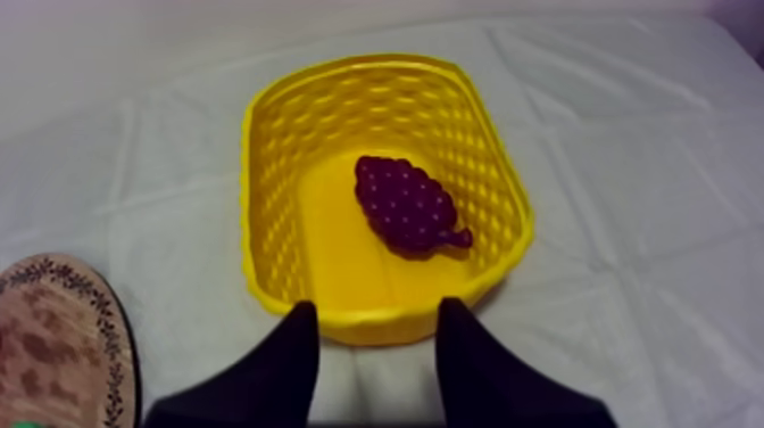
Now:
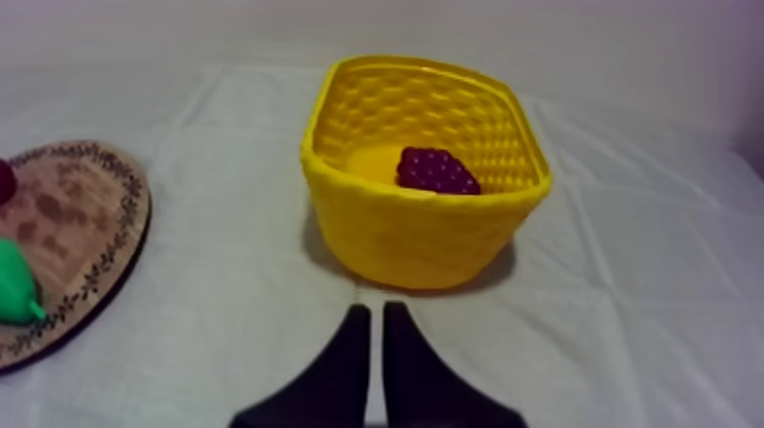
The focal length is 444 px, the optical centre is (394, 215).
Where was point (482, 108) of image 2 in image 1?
[432, 92]
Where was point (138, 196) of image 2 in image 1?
[110, 315]
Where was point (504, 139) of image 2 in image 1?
[466, 132]
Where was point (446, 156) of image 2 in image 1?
[405, 171]
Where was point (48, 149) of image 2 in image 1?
[7, 278]
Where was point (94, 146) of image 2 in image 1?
[47, 261]
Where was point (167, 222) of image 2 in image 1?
[149, 333]
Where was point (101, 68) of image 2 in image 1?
[21, 146]
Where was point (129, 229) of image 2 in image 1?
[119, 358]
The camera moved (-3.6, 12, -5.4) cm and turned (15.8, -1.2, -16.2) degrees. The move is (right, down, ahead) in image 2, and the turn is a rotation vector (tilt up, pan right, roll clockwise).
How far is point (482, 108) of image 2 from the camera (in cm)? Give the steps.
Same point in image 1: (432, 92)
Lens distortion: small
Without the rotation = (432, 92) rotated by (-15.8, 1.2, 16.2) degrees = (455, 232)
Parallax in y = 232 - 108 = 124 px
Pixels from centre = 232 - 215 = 17 px
Depth = (focal length · move down - pixels from centre · move ahead) / parallax = (444 · 12 - 17 · (-5.4)) / 124 = (5328 - (-91.8)) / 124 = 5419.8 / 124 = 43.7 cm
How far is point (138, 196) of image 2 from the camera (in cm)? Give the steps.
Same point in image 1: (110, 315)
Lens distortion: too large to triangulate
Estimated depth ≈ 36.2 cm
